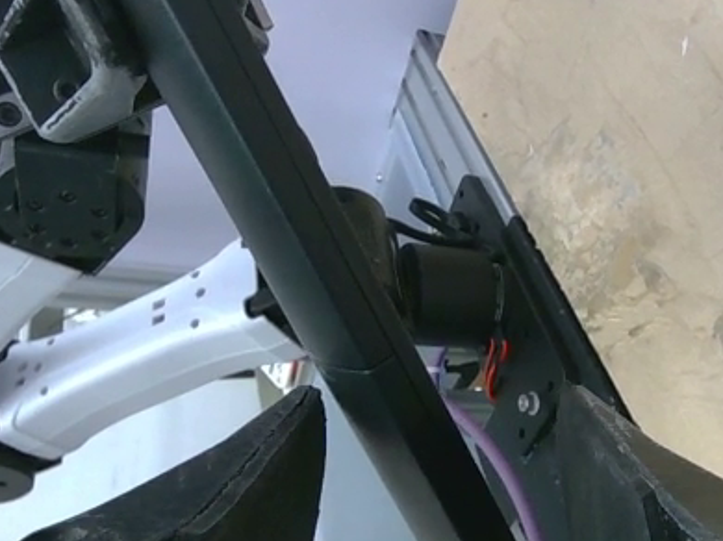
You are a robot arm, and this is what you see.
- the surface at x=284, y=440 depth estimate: 11 cm
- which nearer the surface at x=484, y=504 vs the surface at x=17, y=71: The surface at x=484, y=504
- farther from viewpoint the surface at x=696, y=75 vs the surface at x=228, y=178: The surface at x=696, y=75
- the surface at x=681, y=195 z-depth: 31 cm
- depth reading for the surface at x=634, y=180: 35 cm
